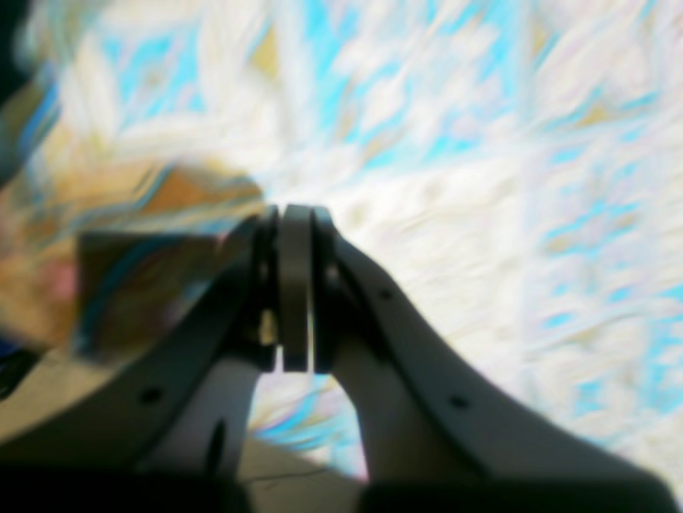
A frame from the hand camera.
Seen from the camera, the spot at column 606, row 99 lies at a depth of 0.19 m.
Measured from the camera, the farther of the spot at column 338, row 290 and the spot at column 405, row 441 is the spot at column 338, row 290.
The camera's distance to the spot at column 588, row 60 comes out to 0.18 m.
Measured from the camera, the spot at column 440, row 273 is 0.17 m away.
